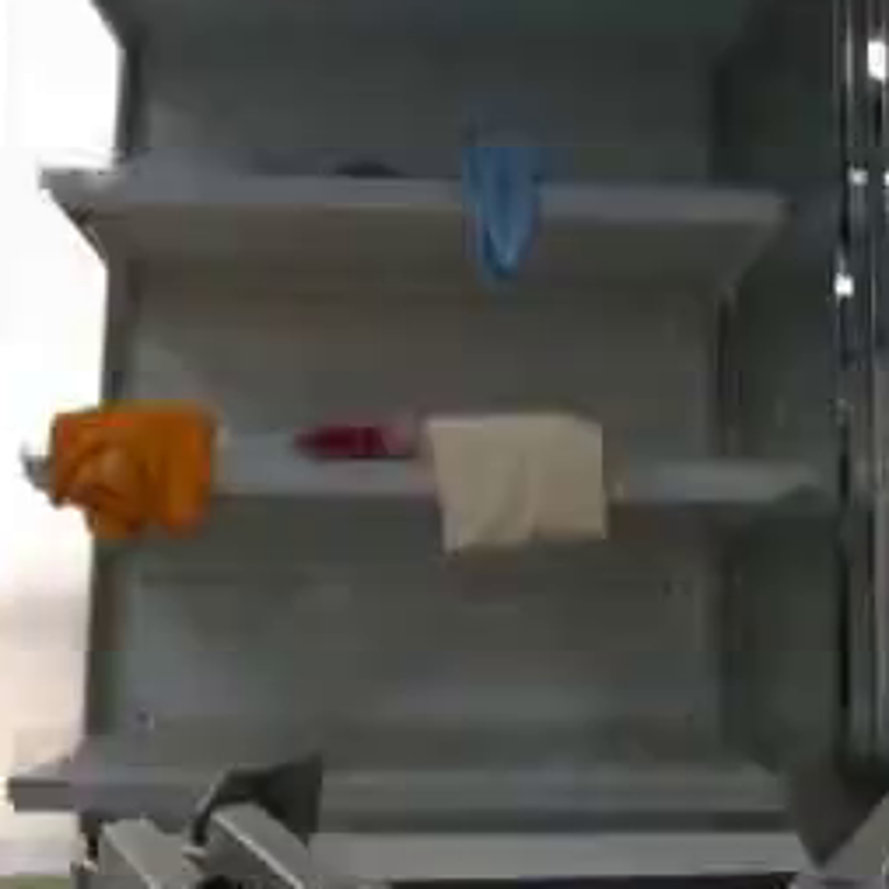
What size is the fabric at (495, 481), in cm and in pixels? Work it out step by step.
Physical span ~ 19.8 cm
Endpoints: (434, 485), (605, 475)
Span in the image = sqrt((605 - 434)**2 + (485 - 475)**2) = 171 px
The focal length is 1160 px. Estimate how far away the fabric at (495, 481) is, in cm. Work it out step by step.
Depth = focal length * physical span / span in the image = 1160 * 19.8 / 171 = 134.3 cm
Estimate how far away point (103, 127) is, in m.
1.657
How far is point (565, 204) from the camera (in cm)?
139.7
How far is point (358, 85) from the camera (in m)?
1.757
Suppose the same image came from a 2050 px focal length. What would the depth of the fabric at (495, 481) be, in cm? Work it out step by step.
Depth = focal length * physical span / span in the image = 2050 * 19.8 / 171 = 237.4 cm
